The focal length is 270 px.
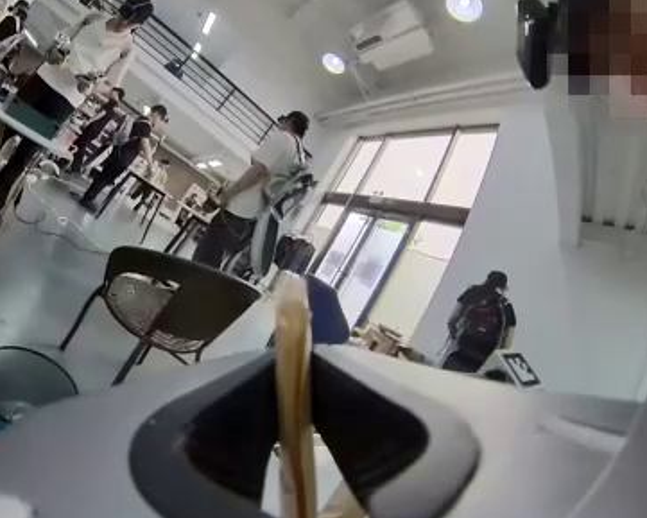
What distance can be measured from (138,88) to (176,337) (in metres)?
5.753

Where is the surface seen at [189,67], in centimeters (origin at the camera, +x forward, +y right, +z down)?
(435.5, -276.8, -399.9)

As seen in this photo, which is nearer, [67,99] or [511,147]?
[67,99]

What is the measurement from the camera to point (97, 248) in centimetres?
183.4

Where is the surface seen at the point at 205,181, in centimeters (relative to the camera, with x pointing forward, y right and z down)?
(571.6, -274.5, -176.8)

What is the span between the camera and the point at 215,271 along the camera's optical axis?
0.695m

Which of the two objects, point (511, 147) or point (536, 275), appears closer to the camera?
point (536, 275)

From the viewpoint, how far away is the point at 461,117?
13.310ft

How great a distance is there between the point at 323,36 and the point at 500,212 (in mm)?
5046

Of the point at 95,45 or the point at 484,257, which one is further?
the point at 484,257

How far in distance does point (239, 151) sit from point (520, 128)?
5.054m

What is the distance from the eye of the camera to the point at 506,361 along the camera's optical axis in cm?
30.8

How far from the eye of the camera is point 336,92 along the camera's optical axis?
587.2 cm

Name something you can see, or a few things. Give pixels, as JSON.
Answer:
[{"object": "people", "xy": [97, 86]}]

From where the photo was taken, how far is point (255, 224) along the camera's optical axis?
1.644 meters

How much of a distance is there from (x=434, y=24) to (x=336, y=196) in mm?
3790

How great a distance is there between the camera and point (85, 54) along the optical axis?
0.859m

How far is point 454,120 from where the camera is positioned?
13.746ft
